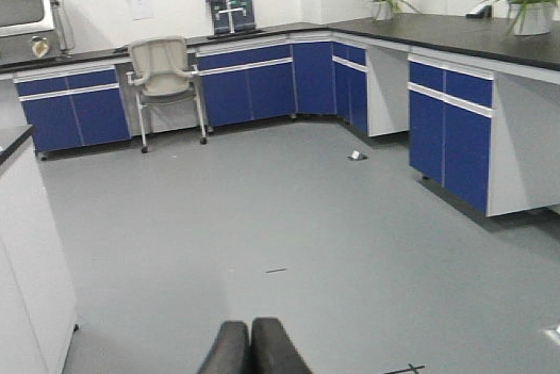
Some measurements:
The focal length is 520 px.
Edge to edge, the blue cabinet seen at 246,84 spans 0.754m.
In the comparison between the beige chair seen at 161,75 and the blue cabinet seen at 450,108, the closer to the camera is the blue cabinet.
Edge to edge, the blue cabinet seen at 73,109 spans 0.780m.
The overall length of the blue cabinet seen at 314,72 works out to 0.572m.
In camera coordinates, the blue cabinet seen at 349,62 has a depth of 3.718m.
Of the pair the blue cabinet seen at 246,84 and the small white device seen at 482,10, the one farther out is the blue cabinet.
